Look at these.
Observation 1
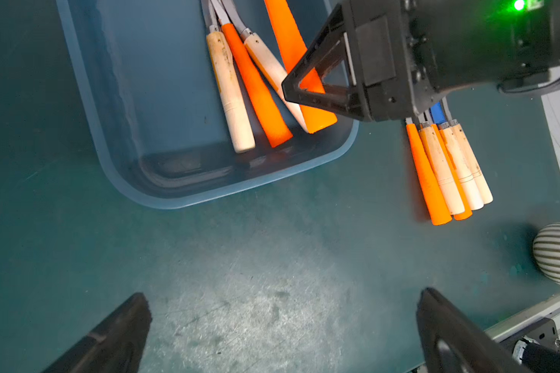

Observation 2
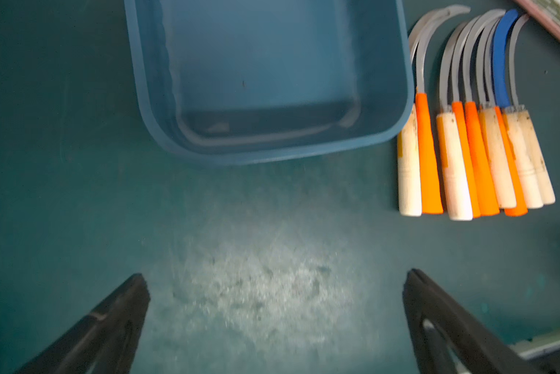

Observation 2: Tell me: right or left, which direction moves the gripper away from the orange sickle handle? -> left
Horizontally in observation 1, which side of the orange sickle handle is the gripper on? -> left
